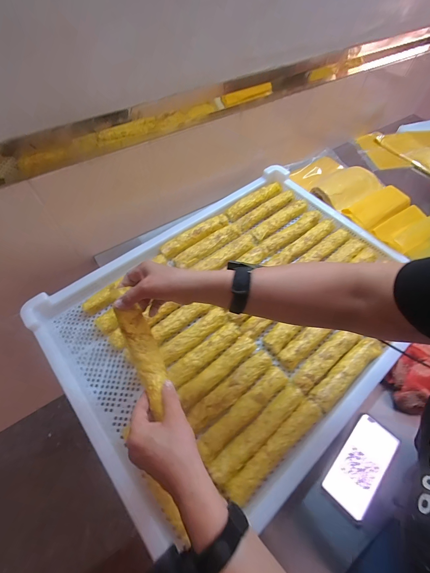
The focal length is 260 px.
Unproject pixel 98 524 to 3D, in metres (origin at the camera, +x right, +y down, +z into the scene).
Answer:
(-0.444, 0.910, 0.987)

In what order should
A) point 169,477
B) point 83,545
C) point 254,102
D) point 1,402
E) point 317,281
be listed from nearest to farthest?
point 169,477
point 317,281
point 254,102
point 83,545
point 1,402

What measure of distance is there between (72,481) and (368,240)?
138.7 centimetres

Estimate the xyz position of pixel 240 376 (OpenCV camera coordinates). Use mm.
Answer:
(51, 180, 516)

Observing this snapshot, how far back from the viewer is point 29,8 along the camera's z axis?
1.563ft

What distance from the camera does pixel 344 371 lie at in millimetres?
525

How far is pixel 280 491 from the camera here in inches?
16.93

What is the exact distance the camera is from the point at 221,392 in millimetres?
500

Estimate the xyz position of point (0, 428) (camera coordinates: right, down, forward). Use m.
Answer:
(-0.932, 0.615, 1.118)

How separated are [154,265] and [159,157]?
397mm

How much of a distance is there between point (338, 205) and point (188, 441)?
76.3 centimetres

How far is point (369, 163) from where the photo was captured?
3.308 ft

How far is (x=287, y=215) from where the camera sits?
2.511 ft

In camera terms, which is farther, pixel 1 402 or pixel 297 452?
pixel 1 402

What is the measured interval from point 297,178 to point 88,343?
788 millimetres

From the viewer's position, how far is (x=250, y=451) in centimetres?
44.9

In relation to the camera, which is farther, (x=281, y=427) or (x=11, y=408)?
(x=11, y=408)

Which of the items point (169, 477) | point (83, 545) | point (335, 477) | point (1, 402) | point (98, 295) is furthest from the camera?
point (1, 402)

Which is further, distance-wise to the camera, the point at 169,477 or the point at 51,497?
the point at 51,497

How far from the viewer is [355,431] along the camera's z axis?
19.46 inches

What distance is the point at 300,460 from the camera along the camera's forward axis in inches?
17.94

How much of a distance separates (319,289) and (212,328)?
0.957ft

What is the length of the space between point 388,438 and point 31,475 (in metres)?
1.306
